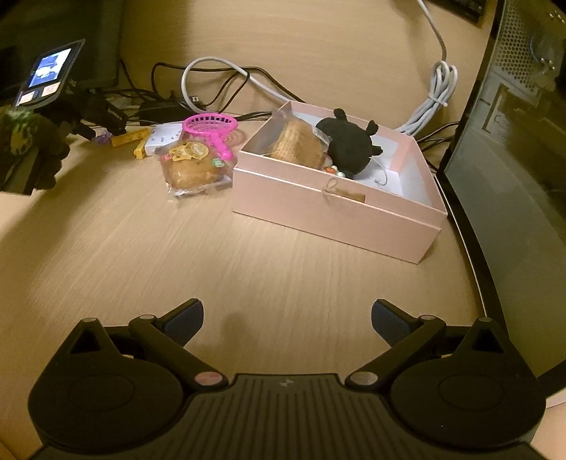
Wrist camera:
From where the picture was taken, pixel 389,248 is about 24 cm away.
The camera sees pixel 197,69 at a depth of 39 cm.
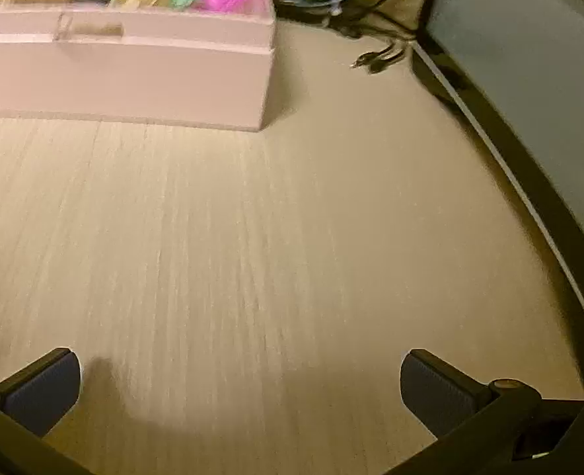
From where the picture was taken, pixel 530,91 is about 26 cm away.
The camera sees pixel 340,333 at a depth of 20 cm.
